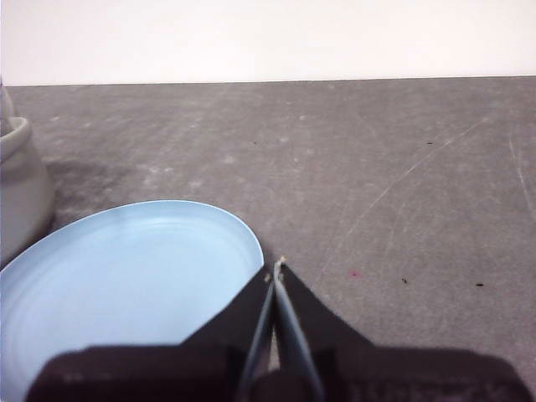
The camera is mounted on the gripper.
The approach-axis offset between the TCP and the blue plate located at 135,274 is 14.8 cm.
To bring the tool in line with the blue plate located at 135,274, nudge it left.
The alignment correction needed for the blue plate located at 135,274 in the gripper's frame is 11.2 cm to the left and 9.4 cm down.
